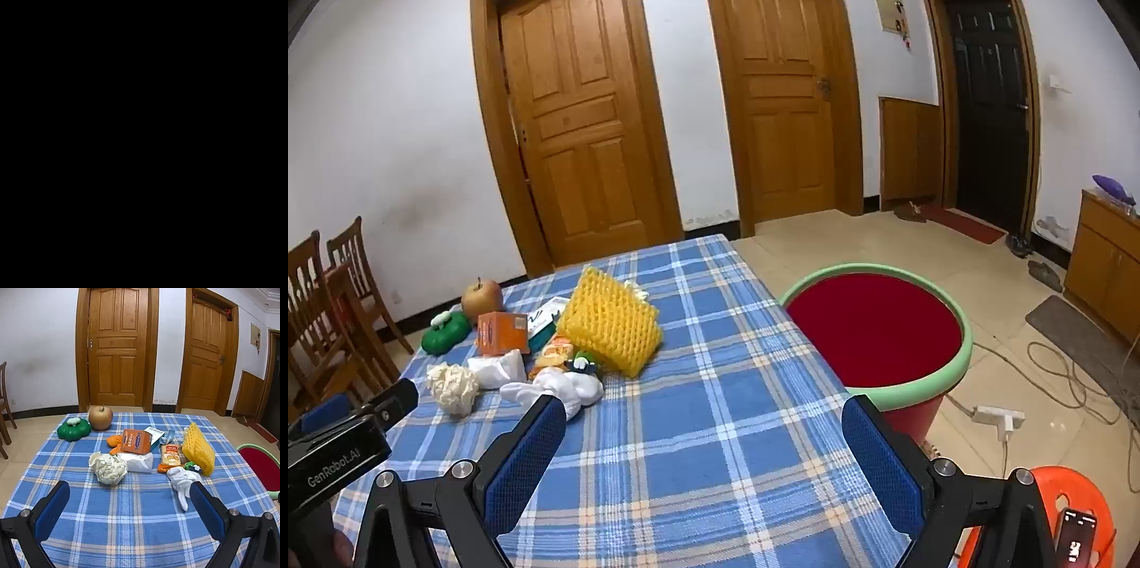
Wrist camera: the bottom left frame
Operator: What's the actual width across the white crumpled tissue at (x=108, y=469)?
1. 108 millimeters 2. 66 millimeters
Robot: 2.
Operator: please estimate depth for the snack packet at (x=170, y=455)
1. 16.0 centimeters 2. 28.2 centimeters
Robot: 2.
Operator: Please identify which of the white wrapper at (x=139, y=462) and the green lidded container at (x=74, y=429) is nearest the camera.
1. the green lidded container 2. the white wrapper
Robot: 2.
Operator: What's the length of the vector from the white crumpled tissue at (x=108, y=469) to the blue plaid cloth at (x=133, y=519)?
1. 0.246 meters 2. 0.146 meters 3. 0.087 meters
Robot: 3.
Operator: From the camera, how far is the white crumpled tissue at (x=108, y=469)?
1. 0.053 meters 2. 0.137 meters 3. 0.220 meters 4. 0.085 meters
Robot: 3.
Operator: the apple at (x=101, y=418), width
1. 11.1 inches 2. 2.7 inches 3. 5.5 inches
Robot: 2.
